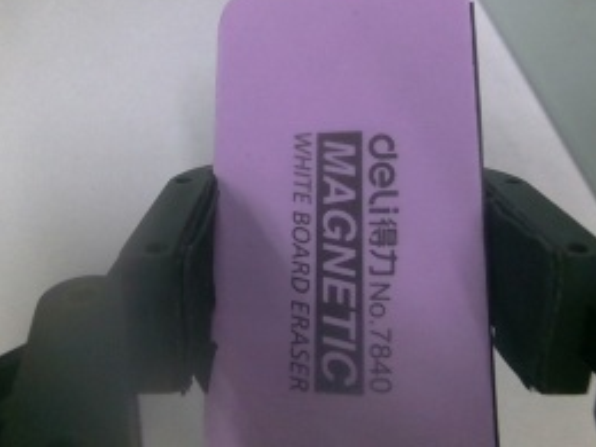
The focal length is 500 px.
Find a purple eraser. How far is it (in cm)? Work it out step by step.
Pixel: (354, 338)
Edge pixels: (218, 207), (480, 207)
Apparent span = 480 - 218 = 262 px
Actual span ≈ 4.2 cm
Depth = focal length * actual span / apparent span = 500 * 4.2 / 262 = 8.0 cm
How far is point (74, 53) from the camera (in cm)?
17.5
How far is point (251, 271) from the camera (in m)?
0.081
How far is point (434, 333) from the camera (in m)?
0.074
